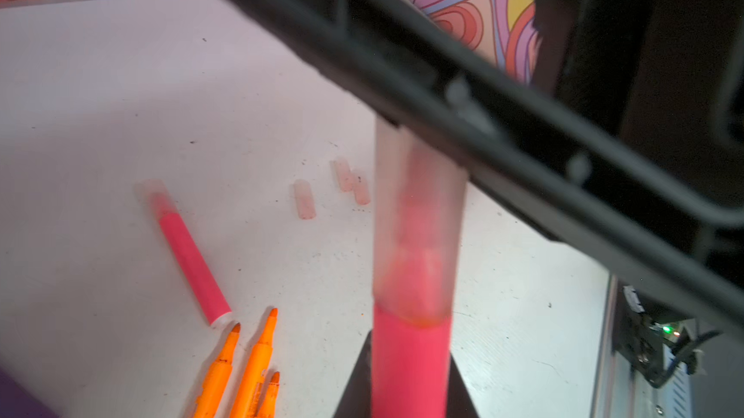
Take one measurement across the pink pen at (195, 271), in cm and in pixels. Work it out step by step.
Real size: about 14.1 cm
Opposite edges: (147, 181), (224, 324)
Size in the image = sqrt((224 - 147)^2 + (324 - 181)^2) = 162 px
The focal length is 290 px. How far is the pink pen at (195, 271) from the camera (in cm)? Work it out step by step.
Depth = focal length * real size / size in the image = 290 * 14.1 / 162 = 25.2 cm
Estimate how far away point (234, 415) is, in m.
0.194
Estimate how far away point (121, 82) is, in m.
0.296
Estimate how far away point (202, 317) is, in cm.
22.2
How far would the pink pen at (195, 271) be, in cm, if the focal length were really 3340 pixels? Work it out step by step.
Depth = focal length * real size / size in the image = 3340 * 14.1 / 162 = 290.7 cm
